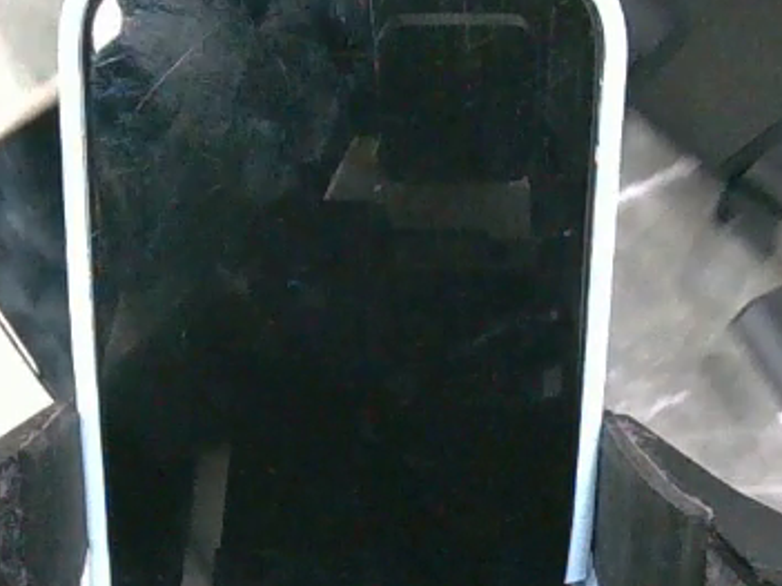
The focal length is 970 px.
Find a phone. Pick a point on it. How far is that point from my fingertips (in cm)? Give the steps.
Where the fingertips would meet: at (352, 433), depth ≈ 14.9 cm
Phone: at (341, 88), depth ≈ 12.7 cm
Forward = object depth − fingertip depth = 12.7 − 14.9 = -2.2 cm
Right of the fingertips ≈ -0.1 cm
Down from the fingertips ≈ -4.8 cm
Distance = √(forward² + right² + down²) = √((-2.2)² + (-0.1)² + (-4.8)²) = 5.3 cm
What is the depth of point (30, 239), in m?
0.230
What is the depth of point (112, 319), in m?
0.134
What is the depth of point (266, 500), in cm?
13.9
